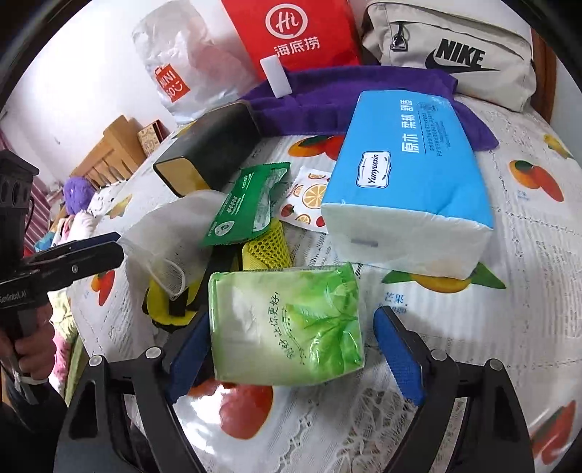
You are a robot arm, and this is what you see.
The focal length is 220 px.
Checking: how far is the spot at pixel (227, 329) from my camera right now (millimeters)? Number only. 91
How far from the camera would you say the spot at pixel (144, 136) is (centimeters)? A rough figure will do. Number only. 71
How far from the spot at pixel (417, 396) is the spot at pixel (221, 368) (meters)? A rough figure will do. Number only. 0.08
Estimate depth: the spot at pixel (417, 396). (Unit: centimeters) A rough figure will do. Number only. 6
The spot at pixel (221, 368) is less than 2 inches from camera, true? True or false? False
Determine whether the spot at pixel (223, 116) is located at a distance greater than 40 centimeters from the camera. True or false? False
